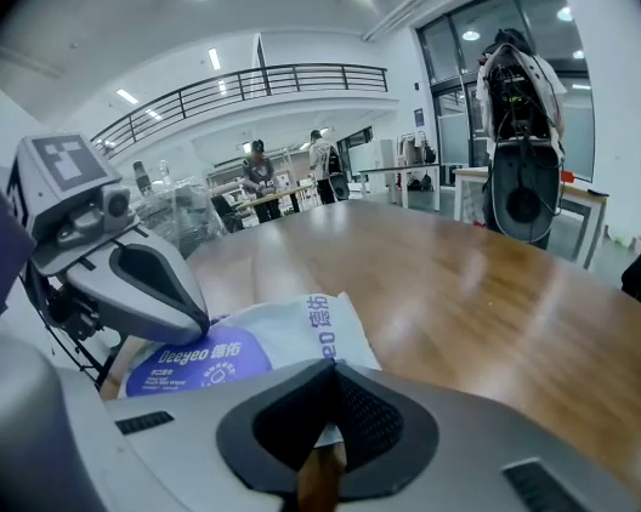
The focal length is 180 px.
How far from the spot at pixel column 483, row 379 is the purple label at column 198, row 365, in mm? Number only.
185

How far from the spot at pixel column 436, row 135 is the spot at pixel column 464, row 194, in mm? Number only.
3494

How far from the spot at pixel column 370, row 268 is the spot at pixel column 460, row 279, in mm? Number only.
105

How far from the spot at pixel column 410, row 183 is the spot at pixel column 202, row 237, in mm? Number only.
4426

I need to know: is the purple label at column 198, row 365 over 200 mm from the camera?
No

Camera-to-spot at pixel column 410, row 183 range, in mm? Number only.
4004

Compute the depth of the spot at pixel column 370, row 268 in camera coordinates. In mm, please. Number only.
224

Estimate the extra distance from the camera to the spot at pixel column 202, row 237 compared with the spot at pixel column 460, row 279. In mm, please. Number only.
888

